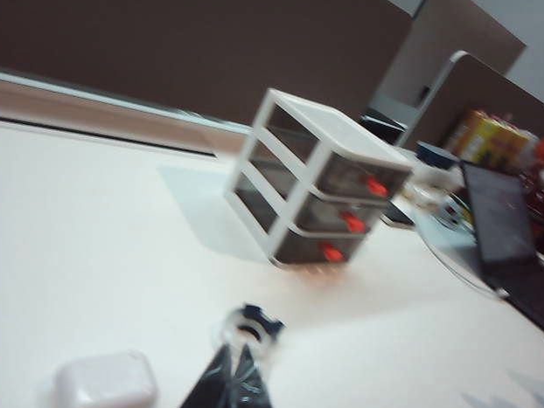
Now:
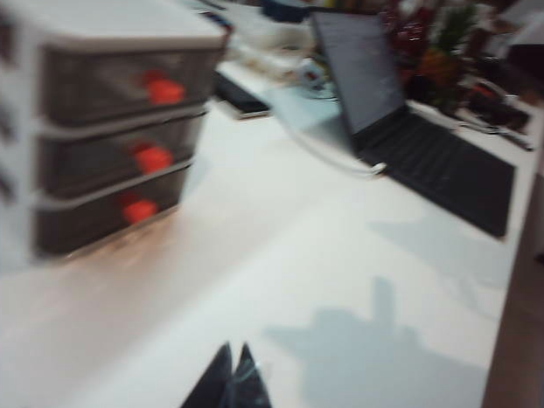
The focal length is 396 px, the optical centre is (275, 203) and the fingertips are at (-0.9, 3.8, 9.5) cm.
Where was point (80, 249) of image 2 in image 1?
[294, 265]
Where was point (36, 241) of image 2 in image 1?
[277, 250]
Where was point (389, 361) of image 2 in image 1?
out of view
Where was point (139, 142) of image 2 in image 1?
[349, 213]
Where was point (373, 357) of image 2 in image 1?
out of view
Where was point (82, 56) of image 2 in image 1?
[346, 161]
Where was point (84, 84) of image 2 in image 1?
[340, 174]
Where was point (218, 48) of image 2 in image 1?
[407, 173]
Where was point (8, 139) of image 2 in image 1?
[281, 198]
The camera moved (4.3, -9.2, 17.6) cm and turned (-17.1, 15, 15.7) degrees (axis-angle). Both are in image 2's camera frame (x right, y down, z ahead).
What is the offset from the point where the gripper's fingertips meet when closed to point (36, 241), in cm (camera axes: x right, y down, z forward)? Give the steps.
In image 1: (277, 250)
Lens distortion: small
Corrected for the turn = (277, 250) rotated by (17.1, -15, -15.7) degrees = (168, 144)
Shift in x = 168 - 36 = 132 px
Pixels from centre = 168 - 275 = -107 px
Depth = (focal length * move right - pixels from centre * move ahead) / shift = (396 * 4.3 - (-107) * 17.6) / 132 = (1702.8 - (-1883.2)) / 132 = 3586 / 132 = 27.2 cm
Right of the camera ~ -16.3 cm
Down from the camera ~ 2.6 cm
Offset = (right, down, depth) - fingertips = (-16.3, 2.6, 27.2) - (-0.9, 3.8, 9.5) = (-15.4, -1.2, 17.7) cm
If I closed now, would that point be between the fingertips? no
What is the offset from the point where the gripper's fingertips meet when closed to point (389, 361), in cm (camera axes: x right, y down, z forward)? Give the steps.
In image 1: out of view, so can't triangulate
Estimated depth ~ 30.8 cm
Right of the camera = (x - centre x) * depth / focal length = (389 - 275) * 30.8 / 396 = 8.9 cm
Down from the camera = (y - centre y) * depth / focal length = (361 - 203) * 30.8 / 396 = 12.3 cm
Offset = (right, down, depth) - fingertips = (8.9, 12.3, 30.8) - (-0.9, 3.8, 9.5) = (9.8, 8.5, 21.3) cm
If I closed now, would that point be between the fingertips? no
